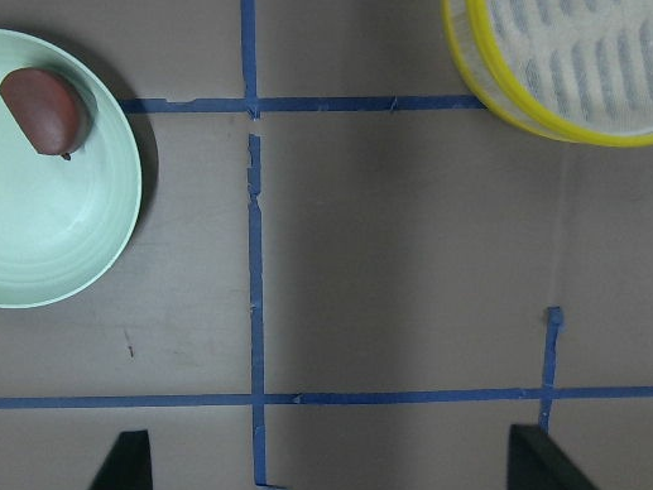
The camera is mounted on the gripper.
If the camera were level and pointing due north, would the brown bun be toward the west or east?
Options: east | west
west
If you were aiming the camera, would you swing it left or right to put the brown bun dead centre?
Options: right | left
left
